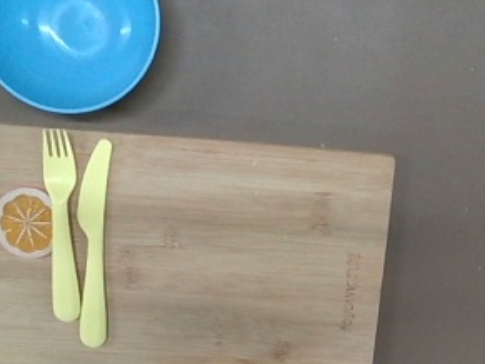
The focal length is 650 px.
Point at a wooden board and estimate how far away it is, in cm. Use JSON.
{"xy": [222, 281], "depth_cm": 54.5}
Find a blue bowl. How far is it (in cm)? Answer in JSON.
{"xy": [65, 15], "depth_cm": 49.8}
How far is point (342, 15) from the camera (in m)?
0.523
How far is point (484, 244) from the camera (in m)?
0.565
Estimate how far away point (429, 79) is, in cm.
53.6
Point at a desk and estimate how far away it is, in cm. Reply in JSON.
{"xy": [420, 5], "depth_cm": 52.5}
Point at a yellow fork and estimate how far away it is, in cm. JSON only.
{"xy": [62, 224], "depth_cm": 52.1}
